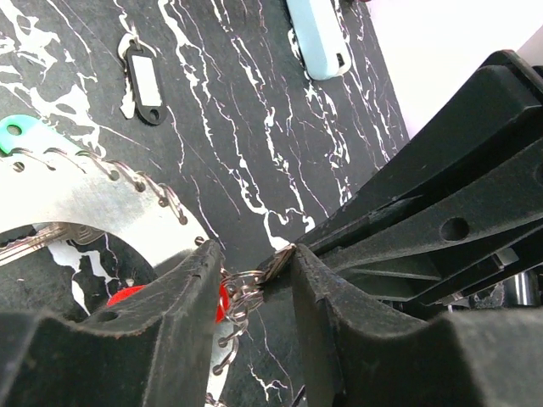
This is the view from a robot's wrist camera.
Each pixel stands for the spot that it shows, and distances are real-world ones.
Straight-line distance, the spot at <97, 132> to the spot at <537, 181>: 19cm.
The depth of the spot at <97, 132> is 19cm.
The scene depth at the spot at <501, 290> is 34cm.
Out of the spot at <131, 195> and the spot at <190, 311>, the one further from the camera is the spot at <131, 195>.
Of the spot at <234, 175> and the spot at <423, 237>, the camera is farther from the spot at <234, 175>.
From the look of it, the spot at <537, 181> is 12cm from the camera.
